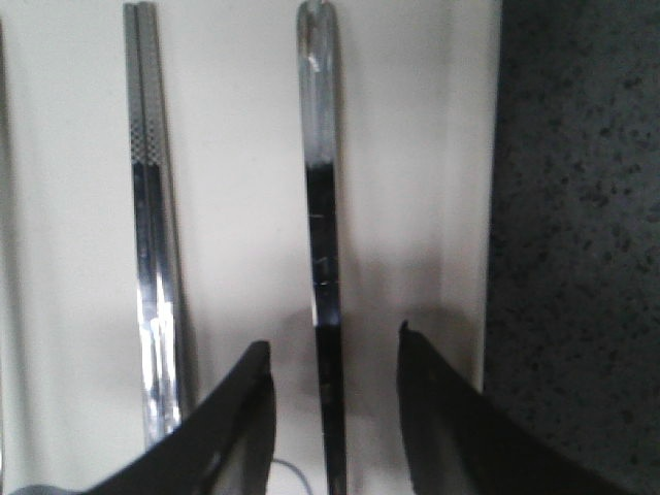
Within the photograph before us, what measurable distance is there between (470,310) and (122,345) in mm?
92

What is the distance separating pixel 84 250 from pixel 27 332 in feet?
0.09

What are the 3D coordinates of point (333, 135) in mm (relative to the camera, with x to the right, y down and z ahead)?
(2, -25, 128)

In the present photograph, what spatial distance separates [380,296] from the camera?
0.426 feet

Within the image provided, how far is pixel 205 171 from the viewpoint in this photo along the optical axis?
5.22 inches

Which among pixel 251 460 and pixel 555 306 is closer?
pixel 251 460

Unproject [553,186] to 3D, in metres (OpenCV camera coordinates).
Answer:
(0.056, -0.012, 0.125)

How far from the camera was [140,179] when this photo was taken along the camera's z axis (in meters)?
0.13

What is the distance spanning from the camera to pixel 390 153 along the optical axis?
12.7 centimetres

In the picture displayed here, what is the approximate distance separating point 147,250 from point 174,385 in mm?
37

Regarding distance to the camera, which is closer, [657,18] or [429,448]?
[429,448]

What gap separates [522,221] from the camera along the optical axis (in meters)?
0.13

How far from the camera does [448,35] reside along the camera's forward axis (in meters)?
0.12

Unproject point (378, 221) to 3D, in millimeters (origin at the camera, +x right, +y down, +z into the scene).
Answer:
(13, -4, 129)

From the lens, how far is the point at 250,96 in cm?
13.0

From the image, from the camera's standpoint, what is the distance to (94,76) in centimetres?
13.3

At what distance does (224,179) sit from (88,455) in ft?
0.28

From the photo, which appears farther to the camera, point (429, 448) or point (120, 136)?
point (120, 136)

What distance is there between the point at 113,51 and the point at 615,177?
129 millimetres

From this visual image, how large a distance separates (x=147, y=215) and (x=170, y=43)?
0.145 feet

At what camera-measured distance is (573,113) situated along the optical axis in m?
0.12
